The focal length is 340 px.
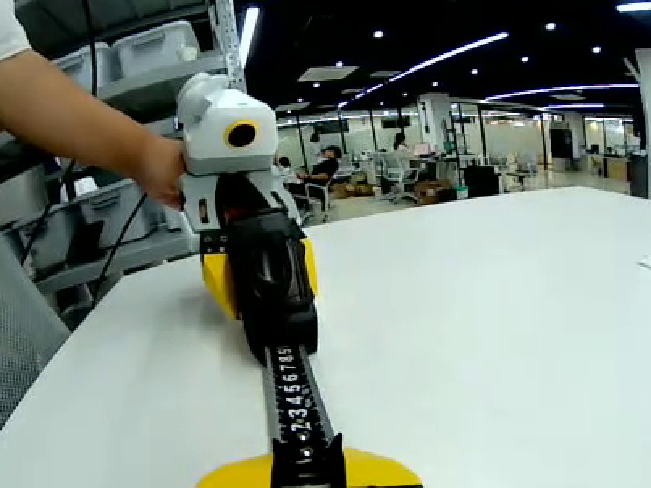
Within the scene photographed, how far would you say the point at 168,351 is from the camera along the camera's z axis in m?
0.227

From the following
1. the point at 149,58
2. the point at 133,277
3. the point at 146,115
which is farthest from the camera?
the point at 146,115

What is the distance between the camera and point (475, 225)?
18.07 inches

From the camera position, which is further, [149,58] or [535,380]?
[149,58]

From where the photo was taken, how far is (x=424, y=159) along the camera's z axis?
517.5 cm

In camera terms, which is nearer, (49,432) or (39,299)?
(49,432)

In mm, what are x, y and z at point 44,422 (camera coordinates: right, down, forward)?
(-185, 109, 143)

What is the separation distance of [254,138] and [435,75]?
6421 mm

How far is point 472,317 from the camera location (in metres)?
0.212

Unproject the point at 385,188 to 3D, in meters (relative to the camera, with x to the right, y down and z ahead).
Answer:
(0.981, -0.932, 5.549)

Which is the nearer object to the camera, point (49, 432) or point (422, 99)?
point (49, 432)

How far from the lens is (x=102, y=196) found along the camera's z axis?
3.588 feet

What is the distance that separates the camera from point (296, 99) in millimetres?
5731

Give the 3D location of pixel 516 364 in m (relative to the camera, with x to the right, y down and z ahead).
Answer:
(0.103, 0.060, 0.154)

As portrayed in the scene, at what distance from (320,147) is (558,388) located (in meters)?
5.891

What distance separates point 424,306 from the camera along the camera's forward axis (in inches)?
9.43

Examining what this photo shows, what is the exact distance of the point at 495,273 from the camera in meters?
0.277

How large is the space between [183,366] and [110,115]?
26.4 cm

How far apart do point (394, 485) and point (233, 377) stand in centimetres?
13.6

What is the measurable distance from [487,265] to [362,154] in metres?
5.631

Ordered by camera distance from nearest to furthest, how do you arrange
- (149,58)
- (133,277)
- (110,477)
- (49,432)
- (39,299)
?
(110,477)
(49,432)
(39,299)
(133,277)
(149,58)

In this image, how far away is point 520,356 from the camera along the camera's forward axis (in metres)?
0.159

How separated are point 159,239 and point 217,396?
998 mm
